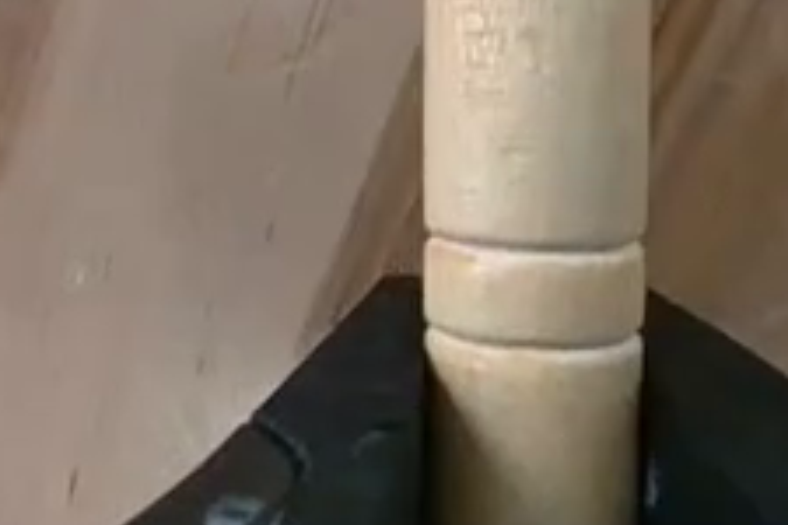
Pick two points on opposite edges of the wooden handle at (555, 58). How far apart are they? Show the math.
Physical size ~ 1.6 cm
Edge pixels: (425, 57), (649, 60)
Size in the image = sqrt((649 - 425)**2 + (60 - 57)**2) = 224 px
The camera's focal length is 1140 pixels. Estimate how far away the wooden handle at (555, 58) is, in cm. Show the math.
Distance from the camera = focal length * physical size / size in the image = 1140 * 1.6 / 224 = 8.1 cm
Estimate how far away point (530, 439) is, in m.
0.08
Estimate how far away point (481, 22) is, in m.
0.08
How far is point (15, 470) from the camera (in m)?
0.12
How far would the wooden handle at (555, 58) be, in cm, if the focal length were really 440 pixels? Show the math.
Distance from the camera = focal length * physical size / size in the image = 440 * 1.6 / 224 = 3.1 cm
